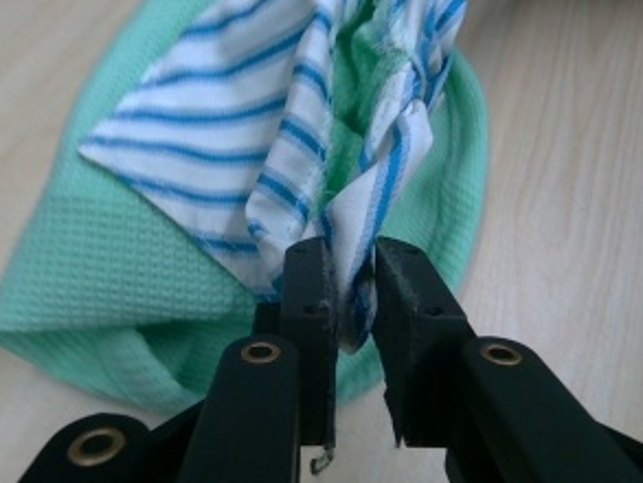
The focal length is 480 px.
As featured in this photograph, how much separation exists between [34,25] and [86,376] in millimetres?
148

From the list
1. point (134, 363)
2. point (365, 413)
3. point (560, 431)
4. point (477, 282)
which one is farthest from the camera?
point (477, 282)

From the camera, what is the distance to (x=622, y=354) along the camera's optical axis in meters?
0.15

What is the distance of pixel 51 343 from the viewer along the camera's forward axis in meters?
0.13

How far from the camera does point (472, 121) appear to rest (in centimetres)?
18.2

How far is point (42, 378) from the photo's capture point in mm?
133

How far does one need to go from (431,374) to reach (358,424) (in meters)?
0.07

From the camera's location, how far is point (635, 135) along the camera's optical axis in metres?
0.19

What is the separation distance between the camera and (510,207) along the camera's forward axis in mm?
173

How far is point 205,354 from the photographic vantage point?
0.12 m

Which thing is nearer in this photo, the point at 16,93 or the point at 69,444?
the point at 69,444

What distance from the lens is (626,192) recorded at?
7.10 inches

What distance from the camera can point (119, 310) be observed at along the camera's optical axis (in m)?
0.13

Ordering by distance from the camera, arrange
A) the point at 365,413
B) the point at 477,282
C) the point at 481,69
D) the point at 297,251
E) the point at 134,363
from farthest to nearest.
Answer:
1. the point at 481,69
2. the point at 477,282
3. the point at 365,413
4. the point at 134,363
5. the point at 297,251

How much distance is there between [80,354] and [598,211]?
179mm

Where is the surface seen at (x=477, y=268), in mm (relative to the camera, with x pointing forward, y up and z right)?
(161, -9, 52)

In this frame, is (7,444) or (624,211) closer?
(7,444)

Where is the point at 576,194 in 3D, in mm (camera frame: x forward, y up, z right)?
(178, 17, 94)

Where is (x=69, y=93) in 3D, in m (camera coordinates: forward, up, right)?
(0.176, 0.056, -0.095)

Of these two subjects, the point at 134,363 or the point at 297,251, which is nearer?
the point at 297,251

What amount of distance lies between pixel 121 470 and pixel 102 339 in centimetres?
8.9

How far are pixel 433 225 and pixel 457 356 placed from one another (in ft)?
0.33

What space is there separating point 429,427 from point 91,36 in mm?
195
